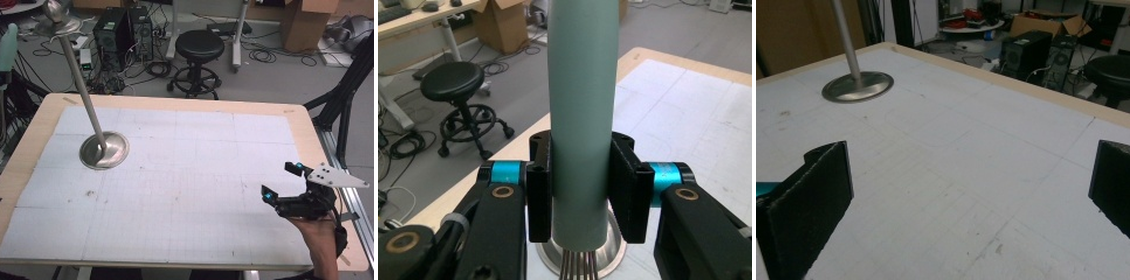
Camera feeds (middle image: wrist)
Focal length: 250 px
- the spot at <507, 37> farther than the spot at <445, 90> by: 109.3 cm
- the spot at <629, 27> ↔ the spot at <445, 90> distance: 208.6 cm
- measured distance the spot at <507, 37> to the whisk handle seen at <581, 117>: 237.5 cm
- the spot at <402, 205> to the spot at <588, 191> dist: 142.8 cm
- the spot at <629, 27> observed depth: 257.6 cm
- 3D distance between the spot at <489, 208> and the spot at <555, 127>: 4.1 cm
